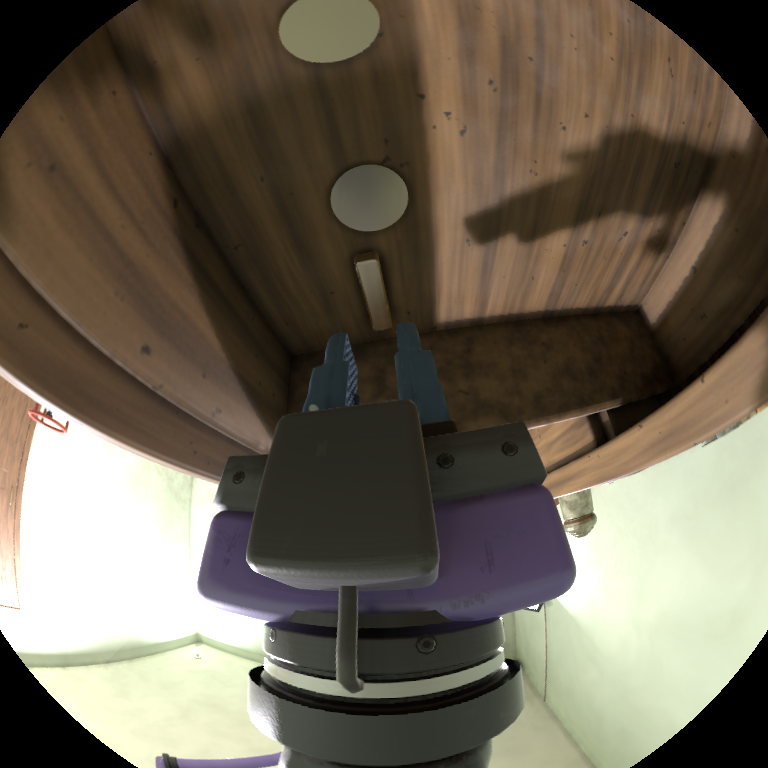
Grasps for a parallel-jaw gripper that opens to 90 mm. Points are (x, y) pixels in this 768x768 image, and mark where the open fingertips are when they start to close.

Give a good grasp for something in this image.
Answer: [[351, 294], [398, 286]]

